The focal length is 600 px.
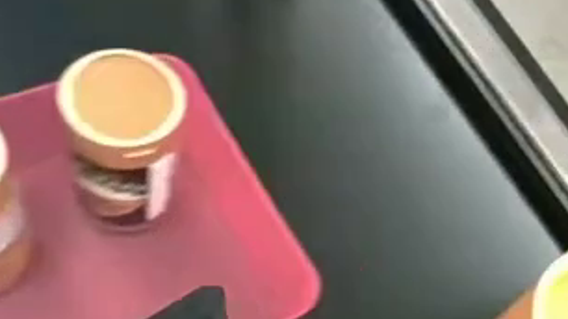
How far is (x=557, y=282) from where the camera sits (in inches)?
12.64

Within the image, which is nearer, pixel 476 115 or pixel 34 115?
pixel 34 115

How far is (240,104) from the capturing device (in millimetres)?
473

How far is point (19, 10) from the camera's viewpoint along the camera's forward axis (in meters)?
0.47

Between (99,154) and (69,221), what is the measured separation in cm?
10.2

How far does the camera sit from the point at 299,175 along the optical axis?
452mm

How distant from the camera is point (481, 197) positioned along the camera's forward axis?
0.48 meters

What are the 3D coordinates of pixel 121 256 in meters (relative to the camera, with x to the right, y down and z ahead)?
(-0.100, 0.062, 0.390)

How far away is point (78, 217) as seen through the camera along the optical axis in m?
0.40

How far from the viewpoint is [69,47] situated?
1.525 feet

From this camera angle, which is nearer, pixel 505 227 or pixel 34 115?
pixel 34 115

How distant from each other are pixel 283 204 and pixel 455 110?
188 mm

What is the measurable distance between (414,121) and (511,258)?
13.8 cm

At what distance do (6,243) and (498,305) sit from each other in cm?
32.5

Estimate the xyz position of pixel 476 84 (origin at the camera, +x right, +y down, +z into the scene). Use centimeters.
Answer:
(16.8, -6.5, 51.9)

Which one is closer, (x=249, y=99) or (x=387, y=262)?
(x=387, y=262)

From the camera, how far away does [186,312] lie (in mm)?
92

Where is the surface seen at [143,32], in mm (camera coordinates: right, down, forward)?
(-104, -95, 487)

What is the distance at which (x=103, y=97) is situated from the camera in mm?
317

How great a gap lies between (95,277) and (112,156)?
0.345 feet

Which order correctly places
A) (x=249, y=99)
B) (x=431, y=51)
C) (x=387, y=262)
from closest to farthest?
(x=387, y=262)
(x=249, y=99)
(x=431, y=51)

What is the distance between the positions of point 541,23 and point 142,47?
71.59 inches

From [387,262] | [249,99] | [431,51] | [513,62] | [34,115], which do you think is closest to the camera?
[34,115]
